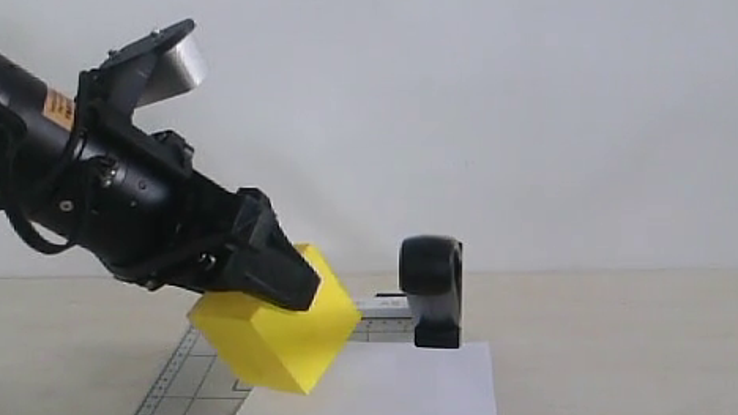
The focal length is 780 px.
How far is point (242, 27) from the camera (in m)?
0.63
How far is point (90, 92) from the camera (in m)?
0.35
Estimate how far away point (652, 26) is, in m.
0.58
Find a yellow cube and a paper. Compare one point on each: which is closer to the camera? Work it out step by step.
Yellow cube: pixel (275, 347), depth ≈ 41.3 cm
Paper: pixel (383, 390), depth ≈ 46.2 cm
Comparison: 41.3 < 46.2
Answer: yellow cube
